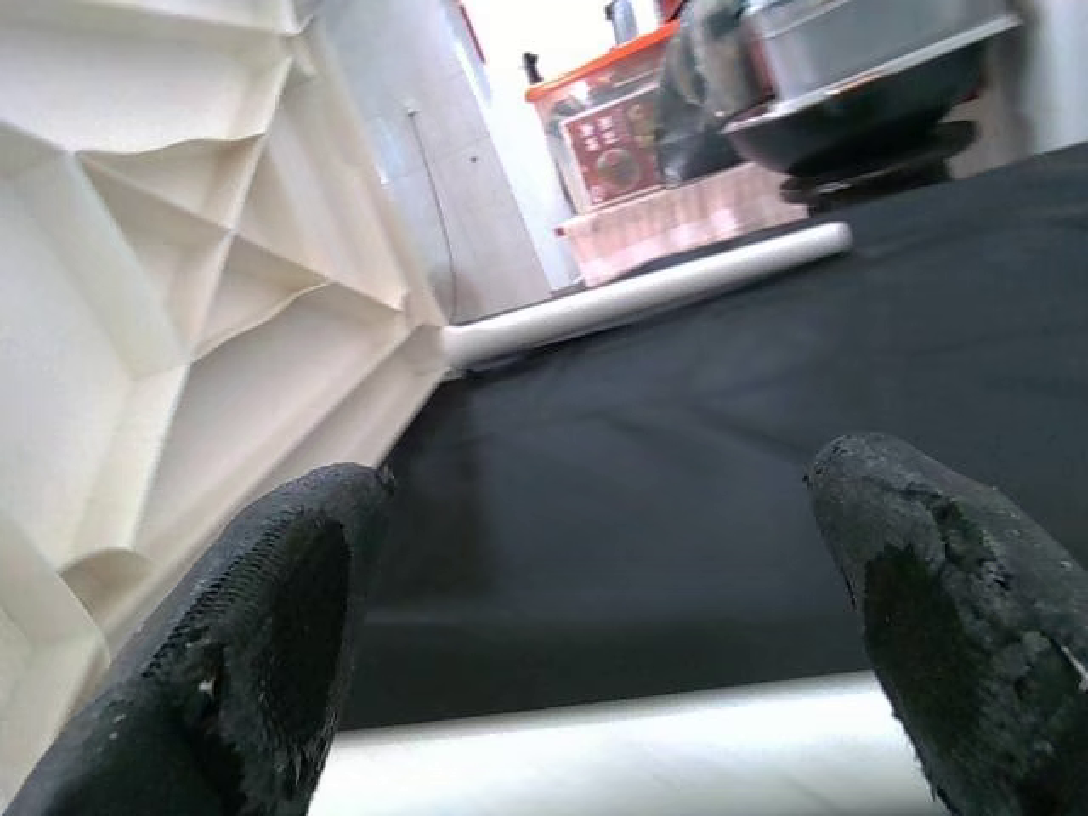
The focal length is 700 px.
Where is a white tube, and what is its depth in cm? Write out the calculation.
Pixel: (541, 323)
Edges: (444, 351), (850, 239)
Apparent span = sqrt((850 - 444)^2 + (351 - 239)^2) = 421 px
Real span ≈ 36.6 cm
Depth = focal length * real span / apparent span = 700 * 36.6 / 421 = 60.9 cm
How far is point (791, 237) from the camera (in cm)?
59.0
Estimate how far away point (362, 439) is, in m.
0.481
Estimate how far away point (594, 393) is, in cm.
49.5
